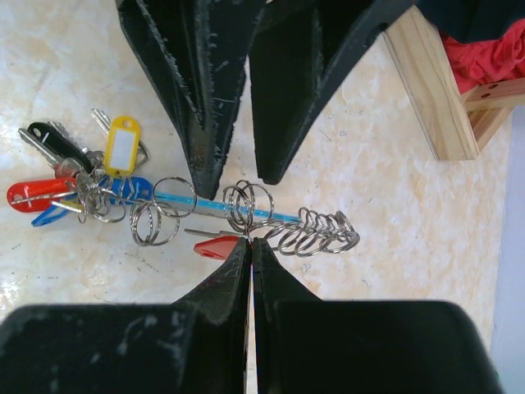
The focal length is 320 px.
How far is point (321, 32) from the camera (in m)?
0.106
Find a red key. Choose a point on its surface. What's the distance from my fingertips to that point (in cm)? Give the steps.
Where the fingertips would meet: pixel (254, 243), depth ≈ 14.9 cm
Red key: pixel (31, 196), depth ≈ 21.7 cm
Forward = object depth − fingertip depth = 21.7 − 14.9 = 6.8 cm
Right of the fingertips ≈ -15.4 cm
Down from the fingertips ≈ -2.2 cm
Distance = √(forward² + right² + down²) = √(6.8² + (-15.4)² + (-2.2)²) = 17.0 cm
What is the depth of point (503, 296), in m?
0.570
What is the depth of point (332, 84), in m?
0.117
